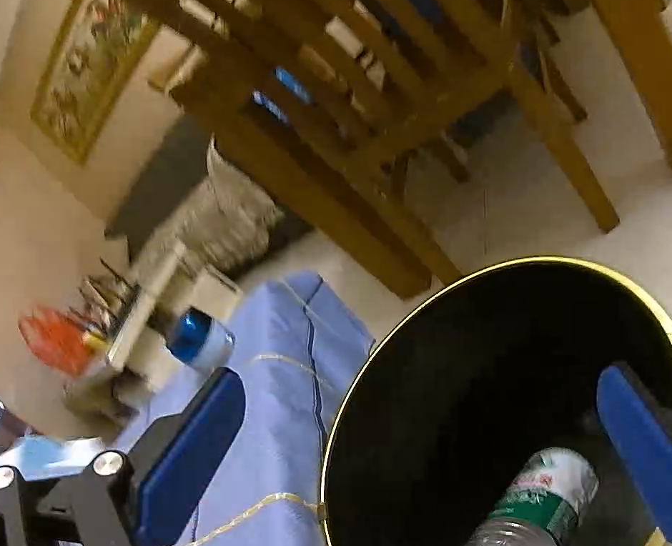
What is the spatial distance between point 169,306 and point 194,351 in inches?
51.55

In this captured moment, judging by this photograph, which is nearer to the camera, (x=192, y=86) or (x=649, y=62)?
(x=649, y=62)

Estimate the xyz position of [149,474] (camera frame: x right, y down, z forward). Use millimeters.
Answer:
(-38, 39, 74)

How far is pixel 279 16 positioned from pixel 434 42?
239 mm

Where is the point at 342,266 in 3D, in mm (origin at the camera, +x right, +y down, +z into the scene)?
(20, -23, 1462)

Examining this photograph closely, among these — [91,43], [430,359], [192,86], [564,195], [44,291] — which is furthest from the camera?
[44,291]

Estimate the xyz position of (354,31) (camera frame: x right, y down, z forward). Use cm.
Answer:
(1.5, -35.5, 58.0)

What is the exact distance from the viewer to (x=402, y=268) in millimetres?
1011

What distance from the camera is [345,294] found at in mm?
1334

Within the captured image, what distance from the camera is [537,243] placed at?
0.865 meters

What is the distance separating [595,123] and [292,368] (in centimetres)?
99.5

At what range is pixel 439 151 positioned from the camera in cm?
122.0

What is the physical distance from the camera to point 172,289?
1.694m

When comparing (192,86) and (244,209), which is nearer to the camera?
(192,86)

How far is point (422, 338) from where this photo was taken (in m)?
0.323

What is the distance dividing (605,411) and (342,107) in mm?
682

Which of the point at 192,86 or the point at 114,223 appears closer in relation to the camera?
the point at 192,86

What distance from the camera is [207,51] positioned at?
652 mm

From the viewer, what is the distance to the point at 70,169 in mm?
3283

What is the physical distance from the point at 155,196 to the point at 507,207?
2586 millimetres

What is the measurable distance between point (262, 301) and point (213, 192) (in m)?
1.443

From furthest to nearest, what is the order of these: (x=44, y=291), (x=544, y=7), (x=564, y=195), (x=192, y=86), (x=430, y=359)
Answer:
1. (x=44, y=291)
2. (x=544, y=7)
3. (x=564, y=195)
4. (x=192, y=86)
5. (x=430, y=359)

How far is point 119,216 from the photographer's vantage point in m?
3.244
